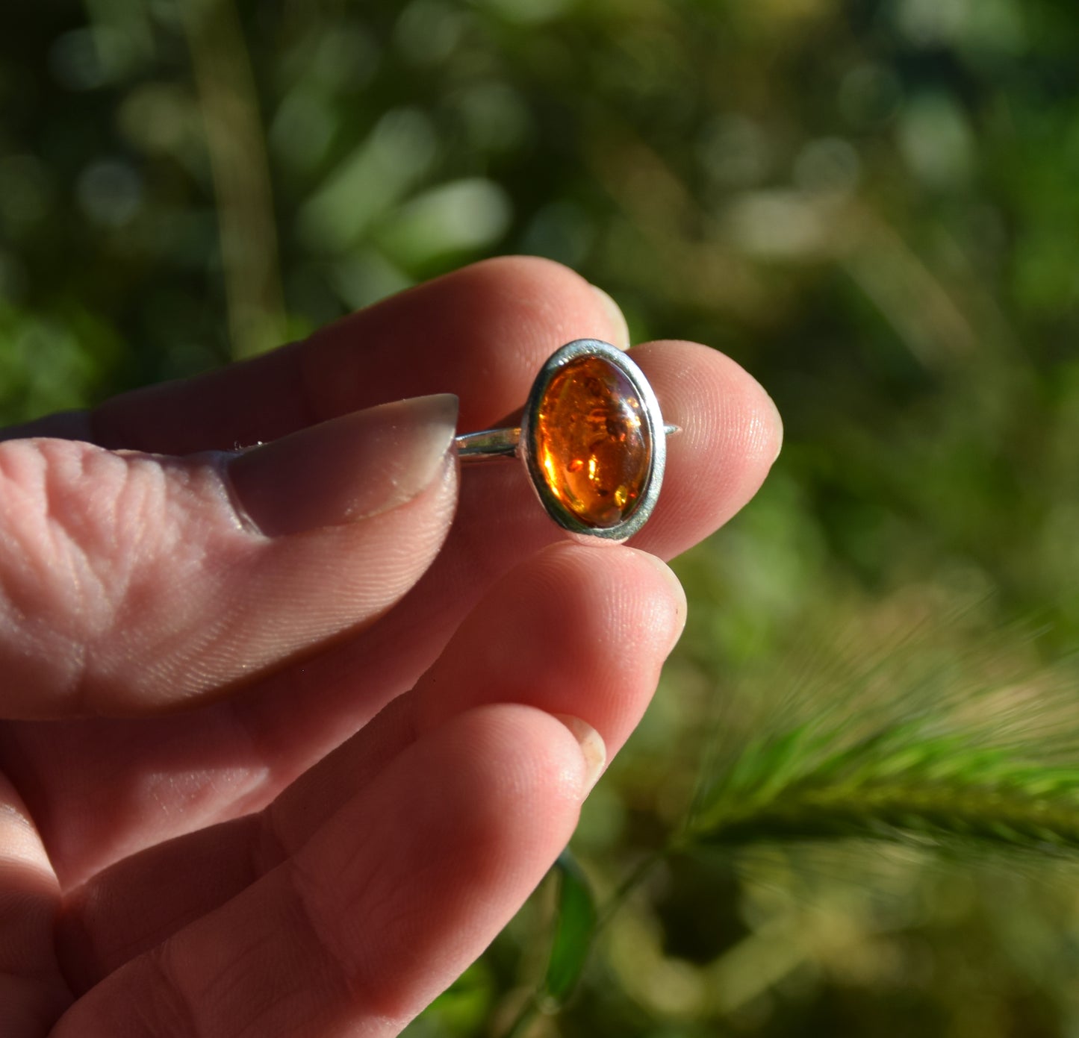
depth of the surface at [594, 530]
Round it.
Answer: It's 0.14 meters away.
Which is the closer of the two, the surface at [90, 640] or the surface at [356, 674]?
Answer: Closer: the surface at [90, 640]
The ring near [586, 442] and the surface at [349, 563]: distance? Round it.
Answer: Around 0.02 meters, point to point.
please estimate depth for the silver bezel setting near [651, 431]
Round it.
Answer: Depth: 0.14 meters.
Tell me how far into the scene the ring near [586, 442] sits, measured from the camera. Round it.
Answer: 0.14 meters from the camera.
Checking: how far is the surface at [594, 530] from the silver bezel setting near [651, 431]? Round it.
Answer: 0.01 meters or so.
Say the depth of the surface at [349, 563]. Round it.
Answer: Maybe 0.13 meters.
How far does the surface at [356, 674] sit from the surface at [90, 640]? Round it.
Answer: Close to 0.03 meters.
